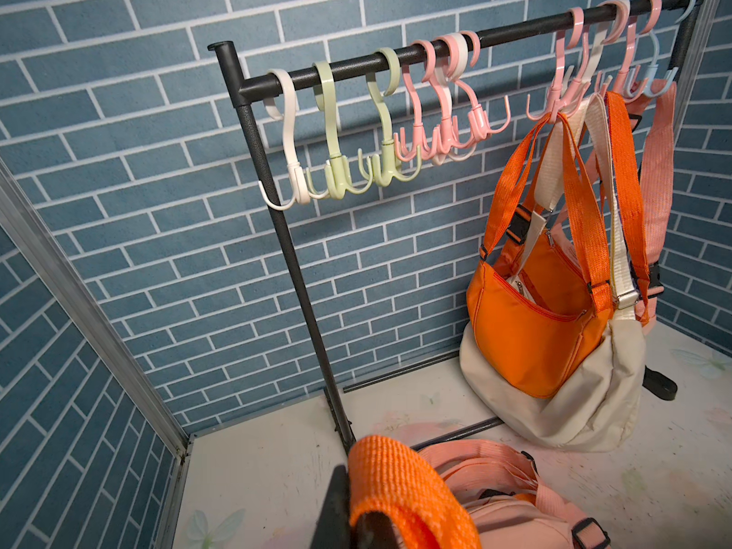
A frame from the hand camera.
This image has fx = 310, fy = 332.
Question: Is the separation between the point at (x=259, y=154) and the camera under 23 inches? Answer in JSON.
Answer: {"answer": true}

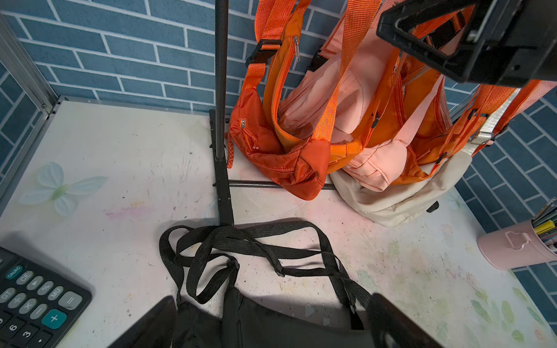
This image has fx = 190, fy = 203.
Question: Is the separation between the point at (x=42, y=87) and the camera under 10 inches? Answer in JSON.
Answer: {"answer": false}

